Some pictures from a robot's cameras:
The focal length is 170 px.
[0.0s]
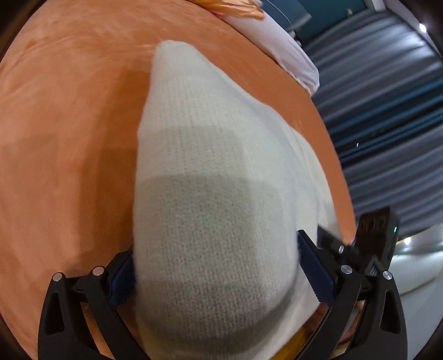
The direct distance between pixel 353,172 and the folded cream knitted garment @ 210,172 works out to one hundred fifty-two centimetres.
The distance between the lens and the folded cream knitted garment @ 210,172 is eight centimetres.
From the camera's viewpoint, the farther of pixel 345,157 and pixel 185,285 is pixel 345,157.
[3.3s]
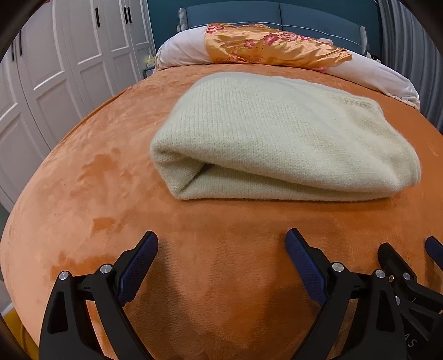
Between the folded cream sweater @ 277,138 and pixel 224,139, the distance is four centimetres.
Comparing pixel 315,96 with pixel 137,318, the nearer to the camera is pixel 137,318.
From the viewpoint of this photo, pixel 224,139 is ten centimetres away.
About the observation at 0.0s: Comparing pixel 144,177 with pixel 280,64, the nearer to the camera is pixel 144,177.
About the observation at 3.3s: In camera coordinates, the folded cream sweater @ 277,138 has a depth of eleven centimetres.
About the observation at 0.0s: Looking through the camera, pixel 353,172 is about one hundred twelve centimetres away.
